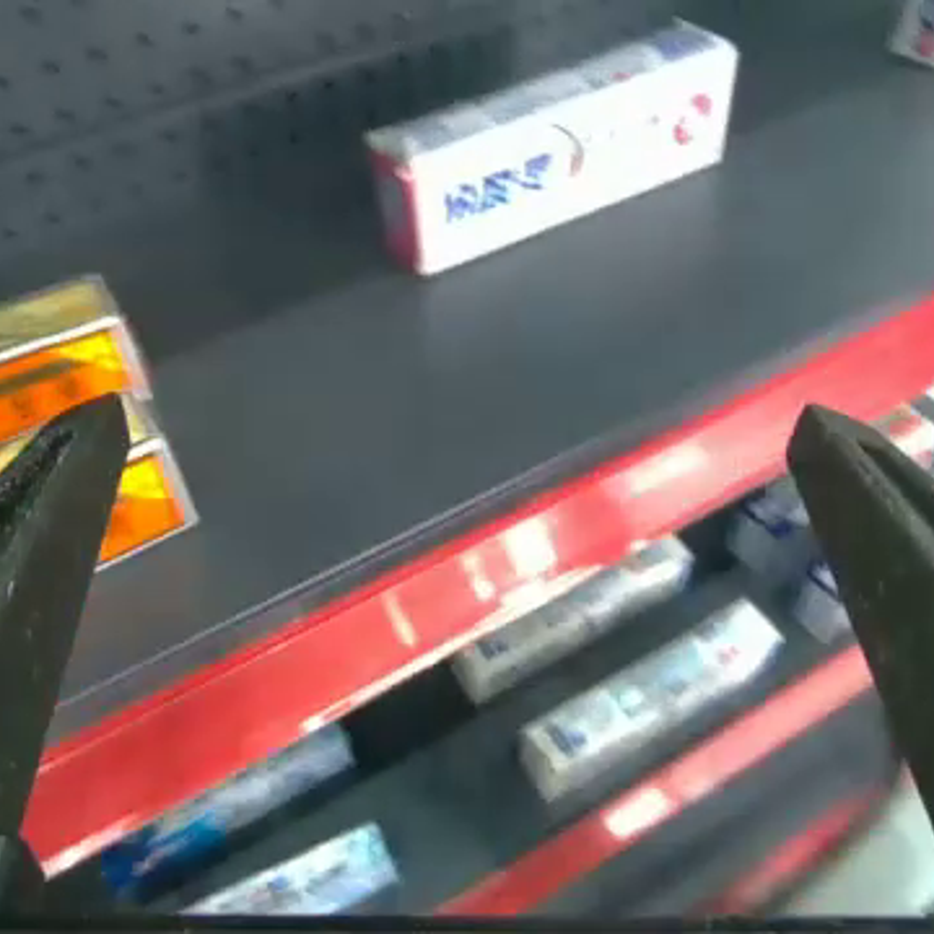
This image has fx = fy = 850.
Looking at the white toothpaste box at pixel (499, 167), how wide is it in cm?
My estimate is 7 centimeters.
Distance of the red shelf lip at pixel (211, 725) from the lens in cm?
About 28 centimeters.
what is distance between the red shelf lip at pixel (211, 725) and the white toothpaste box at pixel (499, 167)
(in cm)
Looks like 28 centimeters.
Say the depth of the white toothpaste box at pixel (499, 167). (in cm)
I'd estimate 39 centimeters.
